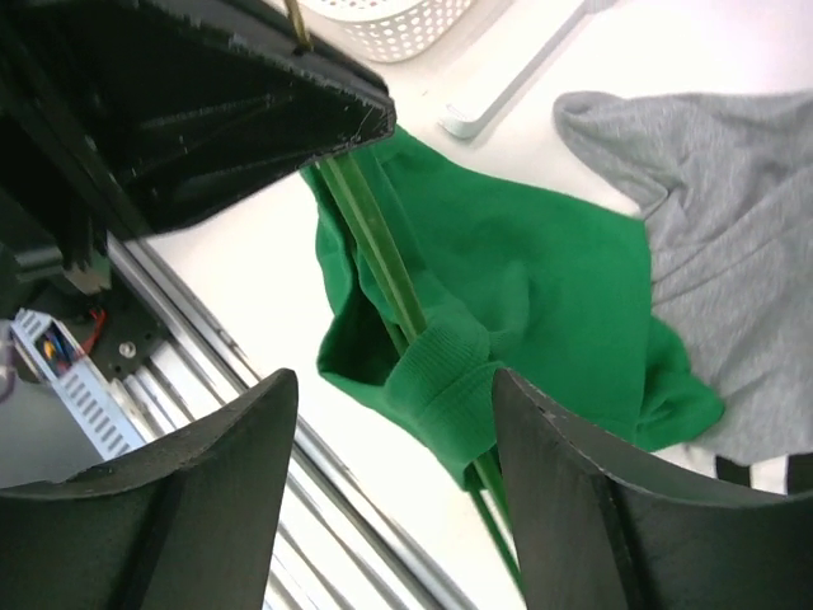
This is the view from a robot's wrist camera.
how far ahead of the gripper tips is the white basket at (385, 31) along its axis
13.4 inches
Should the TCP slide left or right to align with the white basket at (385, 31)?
left
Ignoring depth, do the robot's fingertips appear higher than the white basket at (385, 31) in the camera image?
no
